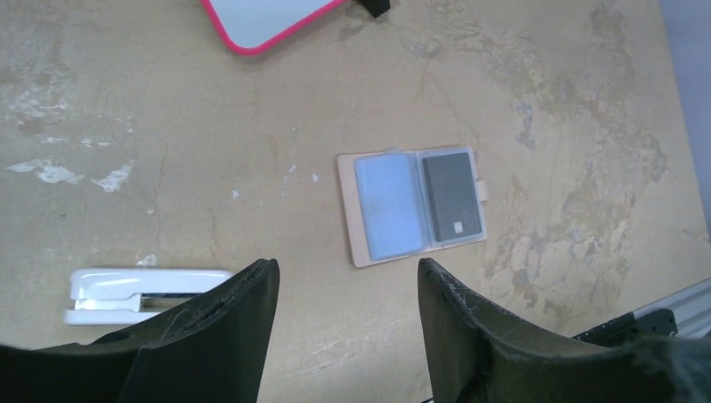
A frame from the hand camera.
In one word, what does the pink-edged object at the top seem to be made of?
Plastic
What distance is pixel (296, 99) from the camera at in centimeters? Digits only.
34.3
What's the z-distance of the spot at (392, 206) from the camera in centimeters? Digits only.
35.6
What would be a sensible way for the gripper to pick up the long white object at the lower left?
Grip across its narrow width
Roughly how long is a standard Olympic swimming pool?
50 metres
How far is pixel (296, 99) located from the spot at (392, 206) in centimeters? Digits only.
13.3
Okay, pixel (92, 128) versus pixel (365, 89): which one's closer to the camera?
pixel (92, 128)
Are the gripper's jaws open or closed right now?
The gripper is open.
